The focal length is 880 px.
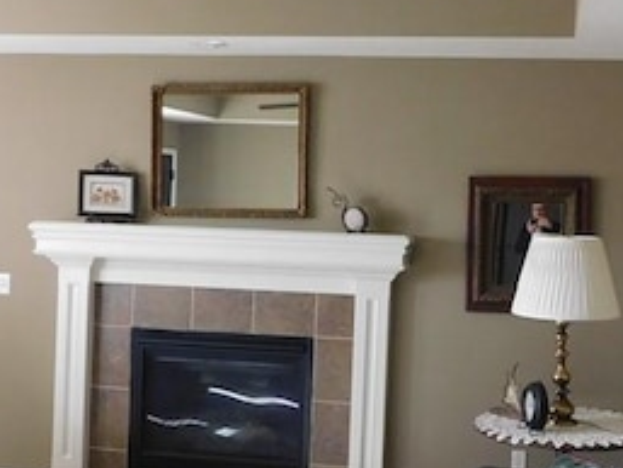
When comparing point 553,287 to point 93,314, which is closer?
point 553,287

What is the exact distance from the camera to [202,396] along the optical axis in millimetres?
4723

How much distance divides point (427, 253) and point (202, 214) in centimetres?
120

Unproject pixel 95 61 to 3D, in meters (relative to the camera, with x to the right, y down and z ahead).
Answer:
(-1.14, -0.92, 4.86)

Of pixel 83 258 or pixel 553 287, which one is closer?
pixel 553 287

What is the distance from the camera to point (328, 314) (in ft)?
14.7

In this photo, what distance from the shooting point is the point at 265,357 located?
4624 mm

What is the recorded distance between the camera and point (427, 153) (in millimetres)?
4408

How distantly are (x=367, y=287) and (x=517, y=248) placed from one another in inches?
30.6

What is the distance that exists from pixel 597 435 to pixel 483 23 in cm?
185

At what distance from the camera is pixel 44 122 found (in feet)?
16.1

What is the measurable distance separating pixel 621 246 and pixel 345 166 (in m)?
1.44

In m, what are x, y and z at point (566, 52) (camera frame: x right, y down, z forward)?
(1.21, -0.86, 4.07)

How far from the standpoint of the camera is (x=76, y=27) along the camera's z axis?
4.36 meters

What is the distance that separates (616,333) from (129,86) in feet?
9.31

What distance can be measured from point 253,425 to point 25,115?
6.82ft

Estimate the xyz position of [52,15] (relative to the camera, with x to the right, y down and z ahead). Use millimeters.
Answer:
(-1232, -1049, 4390)

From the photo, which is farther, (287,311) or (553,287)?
(287,311)

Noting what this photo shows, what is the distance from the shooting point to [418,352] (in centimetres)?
441

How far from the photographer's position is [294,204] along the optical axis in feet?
15.0

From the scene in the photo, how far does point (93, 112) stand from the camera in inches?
191
